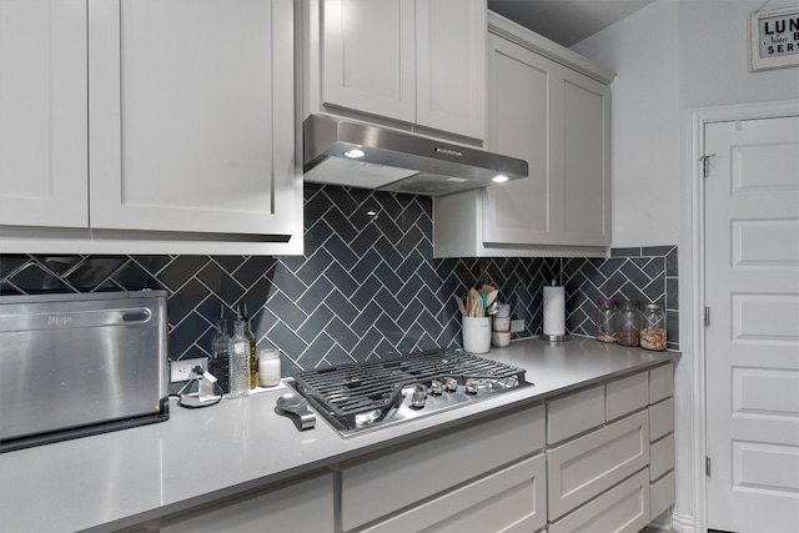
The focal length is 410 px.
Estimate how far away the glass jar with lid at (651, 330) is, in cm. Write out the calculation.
Opposite edges: (653, 303), (653, 351)
Physical size ≈ 24.2 cm
Size in the image = 351 − 303 = 48 px
Distance from the camera = focal length × physical size / size in the image = 410 × 24.2 / 48 = 206.7 cm
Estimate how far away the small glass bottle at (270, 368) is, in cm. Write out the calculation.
Opposite edges: (269, 348), (269, 387)
Physical size ≈ 13.7 cm
Size in the image = 387 − 348 = 39 px
Distance from the camera = focal length × physical size / size in the image = 410 × 13.7 / 39 = 144.0 cm
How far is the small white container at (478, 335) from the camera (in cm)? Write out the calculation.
Opposite edges: (477, 317), (477, 354)
Physical size ≈ 17.6 cm
Size in the image = 354 − 317 = 37 px
Distance from the camera = focal length × physical size / size in the image = 410 × 17.6 / 37 = 195.0 cm
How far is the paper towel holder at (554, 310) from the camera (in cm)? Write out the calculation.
Opposite edges: (553, 278), (555, 342)
Physical size ≈ 35.3 cm
Size in the image = √((555 − 553)² + (342 − 278)²) = 64 px
Distance from the camera = focal length × physical size / size in the image = 410 × 35.3 / 64 = 226.1 cm
